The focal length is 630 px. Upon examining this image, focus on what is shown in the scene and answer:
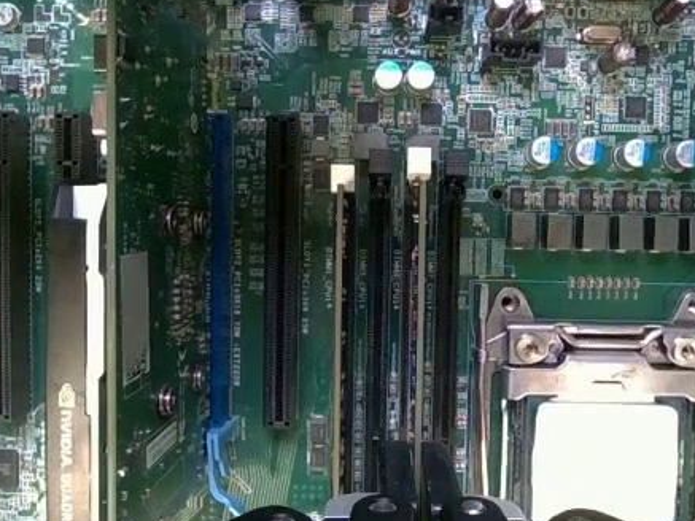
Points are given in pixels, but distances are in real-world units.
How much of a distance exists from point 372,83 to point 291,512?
0.125m

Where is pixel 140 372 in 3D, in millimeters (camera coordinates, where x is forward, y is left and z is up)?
(131, 43, -23)

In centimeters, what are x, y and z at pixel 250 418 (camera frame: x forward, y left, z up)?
(18.9, 2.9, -4.8)

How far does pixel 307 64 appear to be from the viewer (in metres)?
0.186

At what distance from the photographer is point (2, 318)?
18.3 cm

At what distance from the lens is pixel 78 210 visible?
121mm

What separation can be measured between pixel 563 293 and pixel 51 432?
0.455ft

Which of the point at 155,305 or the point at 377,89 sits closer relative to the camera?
the point at 155,305

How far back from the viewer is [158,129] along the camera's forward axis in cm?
13.7

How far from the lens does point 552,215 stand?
0.179 meters

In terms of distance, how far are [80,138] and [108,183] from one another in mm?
74

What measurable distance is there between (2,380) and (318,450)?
0.096 meters

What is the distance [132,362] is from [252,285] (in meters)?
0.064

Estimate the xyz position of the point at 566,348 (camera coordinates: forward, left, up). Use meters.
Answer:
(0.182, -0.065, -0.026)

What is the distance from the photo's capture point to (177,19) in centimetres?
14.7

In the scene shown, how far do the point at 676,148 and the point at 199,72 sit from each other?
0.440ft

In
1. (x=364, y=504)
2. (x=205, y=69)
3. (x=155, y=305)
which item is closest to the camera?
(x=364, y=504)

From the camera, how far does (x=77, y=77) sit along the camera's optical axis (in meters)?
0.189

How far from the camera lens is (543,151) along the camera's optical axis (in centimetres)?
17.6

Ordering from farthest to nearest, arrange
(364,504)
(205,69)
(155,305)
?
1. (205,69)
2. (155,305)
3. (364,504)

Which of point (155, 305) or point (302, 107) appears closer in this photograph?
point (155, 305)

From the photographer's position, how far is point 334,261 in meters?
0.186

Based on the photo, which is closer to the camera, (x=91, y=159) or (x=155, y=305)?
(x=155, y=305)
